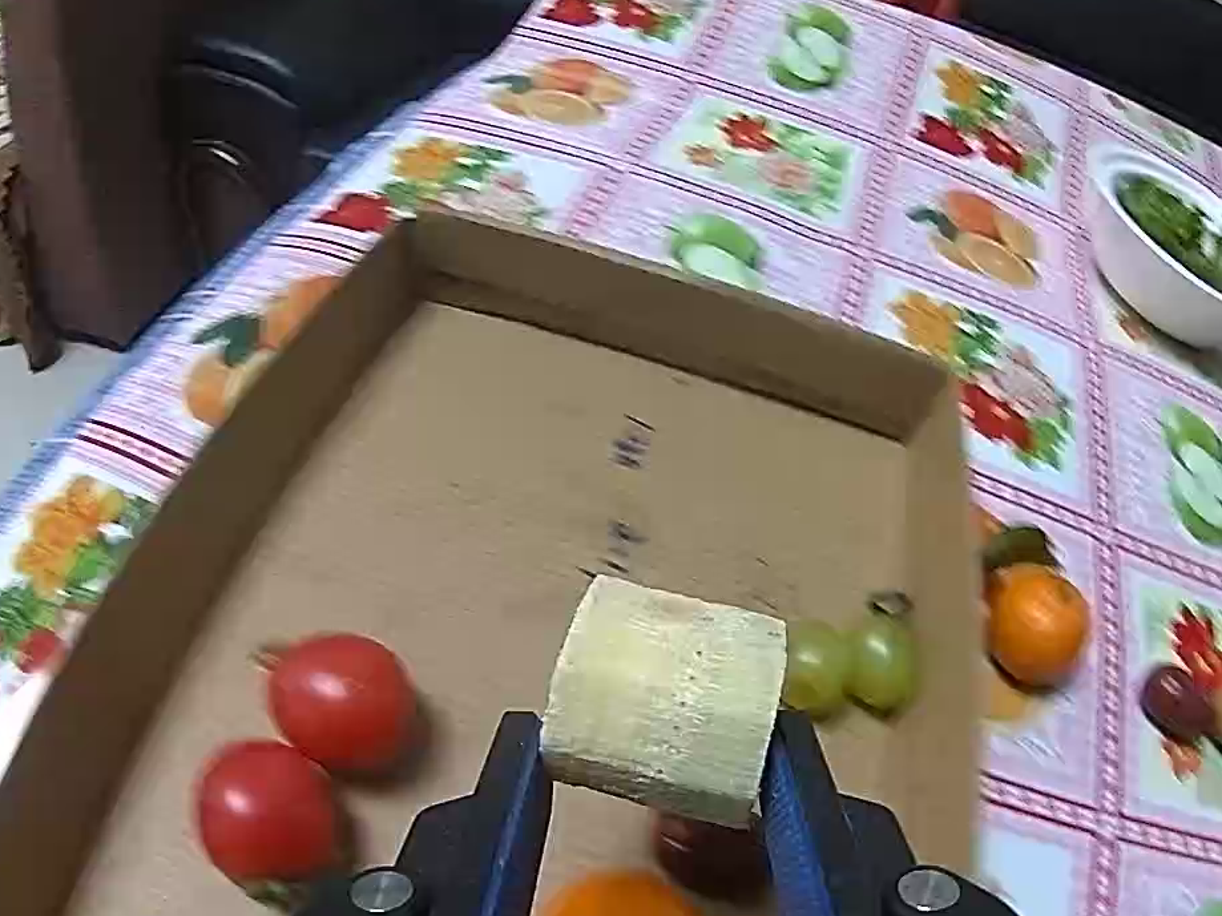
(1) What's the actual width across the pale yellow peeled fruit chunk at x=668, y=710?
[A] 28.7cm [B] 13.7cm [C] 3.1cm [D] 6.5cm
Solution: [C]
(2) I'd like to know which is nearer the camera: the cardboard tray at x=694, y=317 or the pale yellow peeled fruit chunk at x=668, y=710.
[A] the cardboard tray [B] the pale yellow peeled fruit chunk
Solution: [B]
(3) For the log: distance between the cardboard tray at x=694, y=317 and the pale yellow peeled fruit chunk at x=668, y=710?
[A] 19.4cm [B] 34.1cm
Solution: [A]
